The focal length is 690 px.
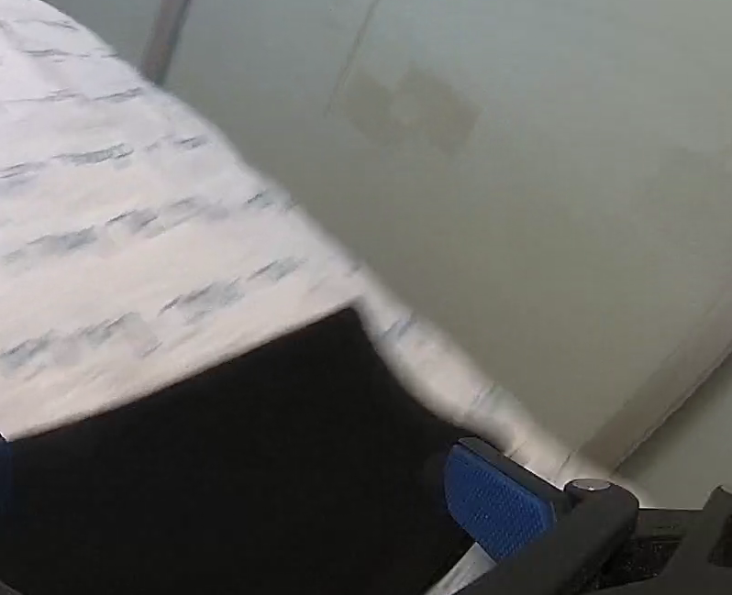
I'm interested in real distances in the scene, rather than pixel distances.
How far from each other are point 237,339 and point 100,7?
0.873 meters

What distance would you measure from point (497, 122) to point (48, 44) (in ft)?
1.340

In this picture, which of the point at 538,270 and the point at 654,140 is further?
the point at 538,270

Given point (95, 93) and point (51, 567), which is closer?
point (51, 567)

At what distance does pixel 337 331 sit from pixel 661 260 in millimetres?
352

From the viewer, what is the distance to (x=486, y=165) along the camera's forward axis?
2.162 ft

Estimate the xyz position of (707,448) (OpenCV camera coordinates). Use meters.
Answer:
(0.342, 0.147, 0.612)

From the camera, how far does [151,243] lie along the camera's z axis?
371 millimetres

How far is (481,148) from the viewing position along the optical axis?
65.7 cm

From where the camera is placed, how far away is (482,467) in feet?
0.420

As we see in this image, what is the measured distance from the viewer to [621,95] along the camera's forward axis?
1.821ft

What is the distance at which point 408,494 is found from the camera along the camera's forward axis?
0.318 meters

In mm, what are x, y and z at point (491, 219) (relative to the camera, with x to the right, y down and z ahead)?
(124, -75, 672)

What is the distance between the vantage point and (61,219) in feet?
1.150

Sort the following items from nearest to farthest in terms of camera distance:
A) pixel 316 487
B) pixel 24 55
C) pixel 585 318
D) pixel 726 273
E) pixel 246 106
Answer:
pixel 316 487 → pixel 24 55 → pixel 726 273 → pixel 585 318 → pixel 246 106

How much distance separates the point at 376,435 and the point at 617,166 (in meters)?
0.373

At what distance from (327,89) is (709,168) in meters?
0.418

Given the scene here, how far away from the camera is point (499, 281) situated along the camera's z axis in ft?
2.242

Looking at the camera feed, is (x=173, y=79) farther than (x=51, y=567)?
Yes

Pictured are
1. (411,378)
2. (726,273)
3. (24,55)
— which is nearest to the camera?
(411,378)

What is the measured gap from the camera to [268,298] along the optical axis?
0.380 m

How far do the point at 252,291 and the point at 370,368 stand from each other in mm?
78

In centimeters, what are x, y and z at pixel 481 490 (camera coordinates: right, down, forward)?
(2.3, 3.6, 12.8)
